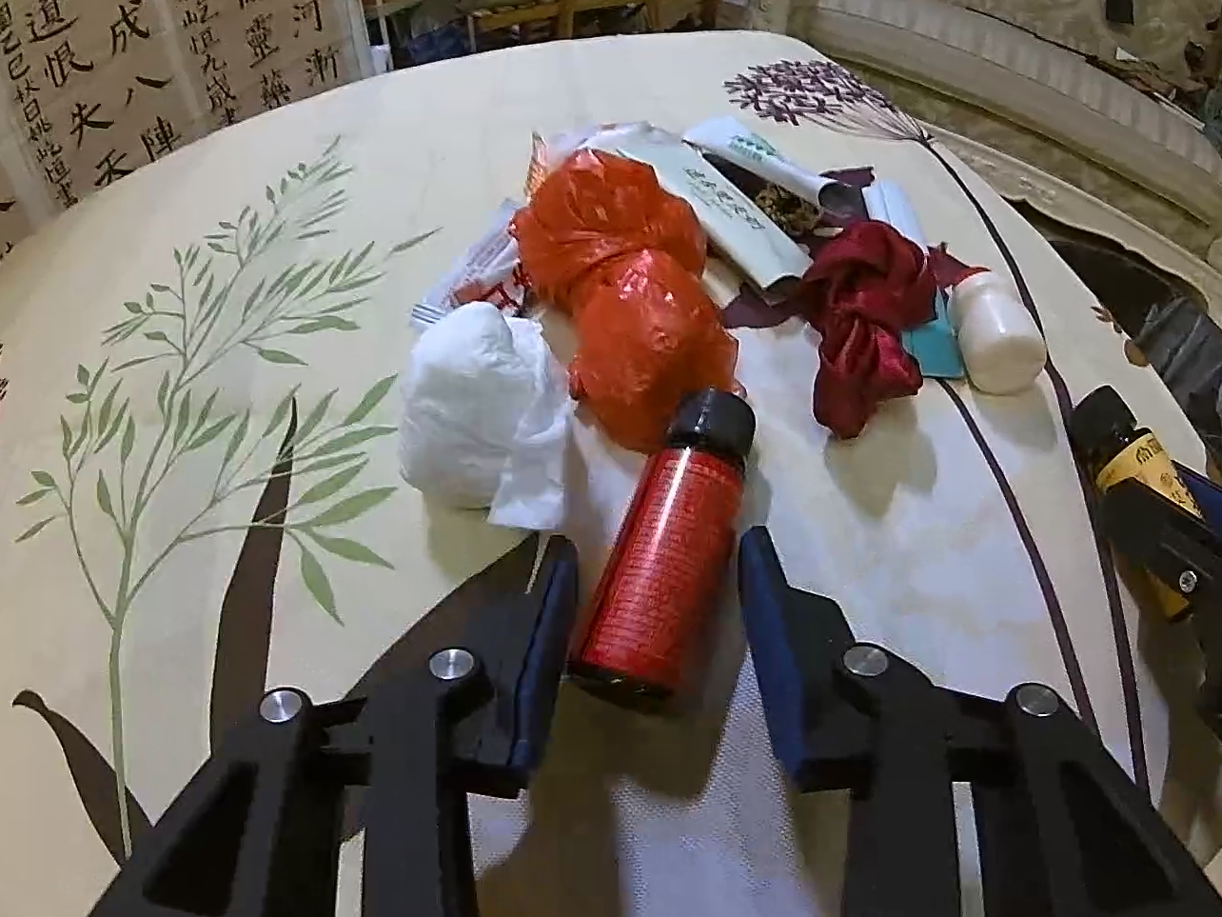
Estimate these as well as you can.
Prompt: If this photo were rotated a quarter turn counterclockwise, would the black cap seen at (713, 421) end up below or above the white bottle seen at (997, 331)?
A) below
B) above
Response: A) below

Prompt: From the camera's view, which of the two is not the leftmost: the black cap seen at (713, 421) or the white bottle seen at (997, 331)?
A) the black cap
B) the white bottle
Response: B) the white bottle

